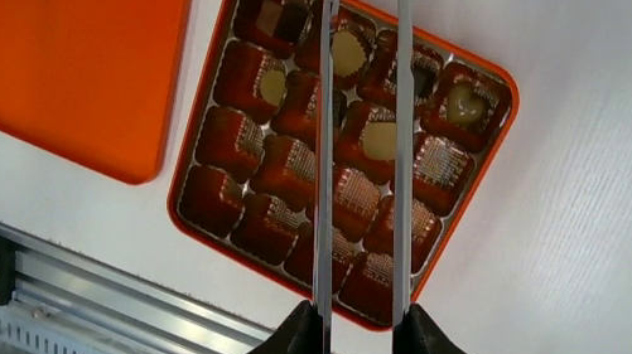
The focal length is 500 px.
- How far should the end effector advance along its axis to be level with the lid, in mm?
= 285
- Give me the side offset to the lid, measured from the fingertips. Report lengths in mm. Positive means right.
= -224
